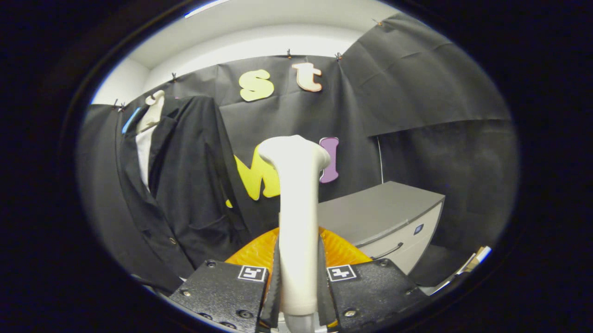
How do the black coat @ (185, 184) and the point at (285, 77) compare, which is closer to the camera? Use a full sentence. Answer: Of the two, the black coat @ (185, 184) and the point at (285, 77), the one nearest the camera is the black coat @ (185, 184).
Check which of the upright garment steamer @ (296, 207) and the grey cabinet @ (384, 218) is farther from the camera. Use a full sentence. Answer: Between the upright garment steamer @ (296, 207) and the grey cabinet @ (384, 218), the object deeper in the scene is the grey cabinet.
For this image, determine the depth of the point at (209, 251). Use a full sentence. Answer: From the look of it, the point at (209, 251) is 10.0 inches from the camera.
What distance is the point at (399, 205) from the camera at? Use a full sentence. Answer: The range from the camera to the point at (399, 205) is 15.7 inches.
